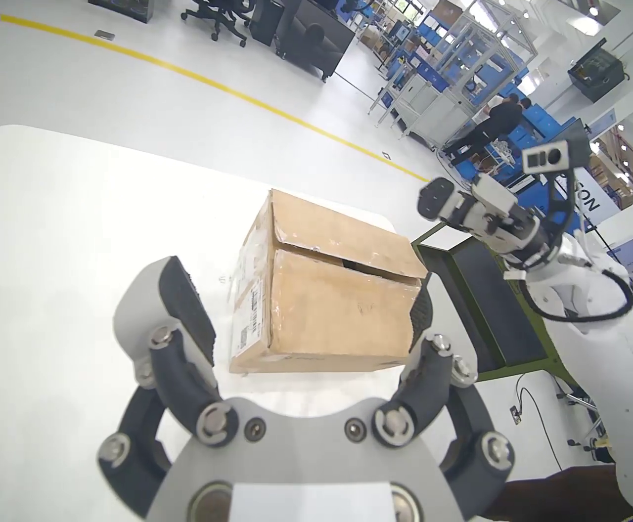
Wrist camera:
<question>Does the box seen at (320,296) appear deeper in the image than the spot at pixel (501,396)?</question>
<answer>No</answer>
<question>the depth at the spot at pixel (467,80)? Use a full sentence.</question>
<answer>In camera coordinates, the spot at pixel (467,80) has a depth of 3.67 m.</answer>
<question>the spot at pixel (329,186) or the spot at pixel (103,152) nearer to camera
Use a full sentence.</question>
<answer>Depth-wise, of the spot at pixel (329,186) and the spot at pixel (103,152), the nearer is the spot at pixel (103,152).</answer>
